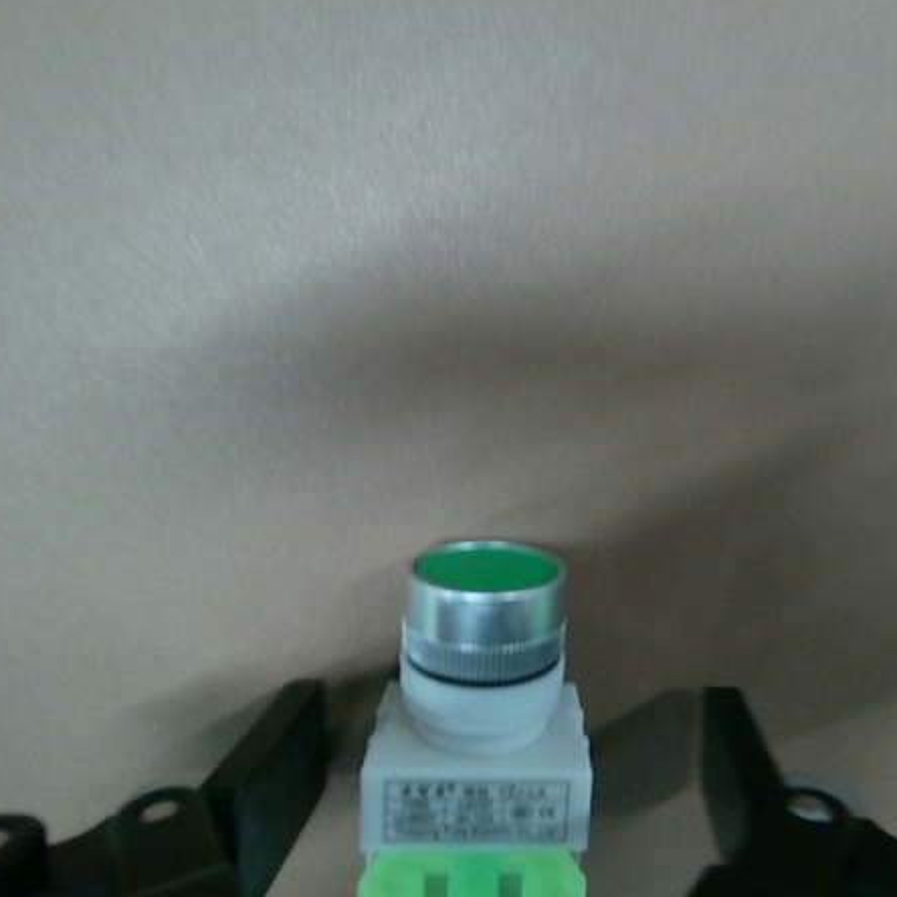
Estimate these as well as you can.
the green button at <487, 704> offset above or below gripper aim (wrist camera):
2 centimeters up
